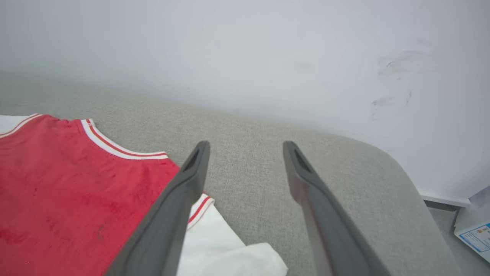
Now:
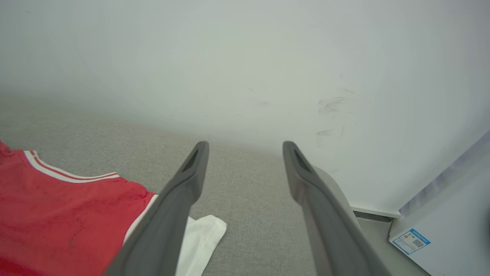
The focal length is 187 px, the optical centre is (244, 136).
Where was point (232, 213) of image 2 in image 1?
[264, 210]
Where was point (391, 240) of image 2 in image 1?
[457, 233]
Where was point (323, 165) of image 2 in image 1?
[377, 143]
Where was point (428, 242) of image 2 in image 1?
out of view
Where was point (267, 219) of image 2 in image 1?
hidden
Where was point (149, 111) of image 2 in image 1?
[169, 85]
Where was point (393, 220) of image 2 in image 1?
[460, 209]
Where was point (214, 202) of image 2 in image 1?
[239, 194]
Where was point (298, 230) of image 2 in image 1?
hidden
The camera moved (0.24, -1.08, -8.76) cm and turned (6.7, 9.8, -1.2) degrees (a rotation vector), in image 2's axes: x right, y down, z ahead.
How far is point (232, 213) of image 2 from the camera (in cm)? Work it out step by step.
In image 1: (264, 210)
Lens distortion: small
With the camera's turn undone = (264, 210) rotated by (-6.7, -9.8, 1.2) degrees = (230, 236)
Parallax in y = 236 − 213 = 23 px
Pixels from centre = 236 − 136 = 100 px
Depth = (focal length × move down − pixels from centre × move ahead) / parallax = (187 × (-1.08) − 100 × (-8.76)) / 23 = (-201.96 − (-876)) / 23 = 674.04 / 23 = 29.3 cm
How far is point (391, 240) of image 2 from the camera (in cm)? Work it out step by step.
In image 1: (457, 233)
Lens distortion: too large to triangulate
Depth ≈ 74.0 cm
